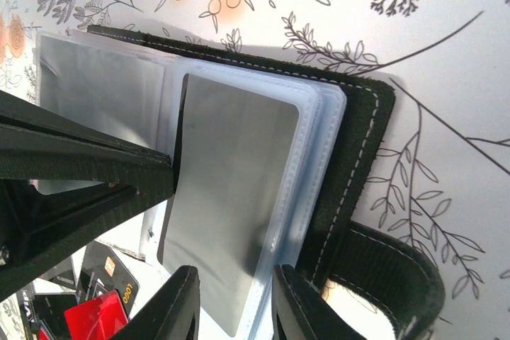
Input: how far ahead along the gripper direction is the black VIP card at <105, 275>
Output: Around 6.9 cm forward.
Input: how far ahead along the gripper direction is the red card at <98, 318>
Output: Around 6.4 cm forward.
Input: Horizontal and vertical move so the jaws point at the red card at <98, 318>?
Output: Translate 9.3 cm left and 10.0 cm down.
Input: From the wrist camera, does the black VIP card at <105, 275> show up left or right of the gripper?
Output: That's left.
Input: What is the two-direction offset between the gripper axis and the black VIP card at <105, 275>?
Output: You'd move 8.3 cm left and 6.7 cm down.
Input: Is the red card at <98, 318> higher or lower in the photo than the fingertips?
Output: The red card at <98, 318> is lower in the photo.
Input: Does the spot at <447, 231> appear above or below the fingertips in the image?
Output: In the image, the spot at <447, 231> is above the fingertips.
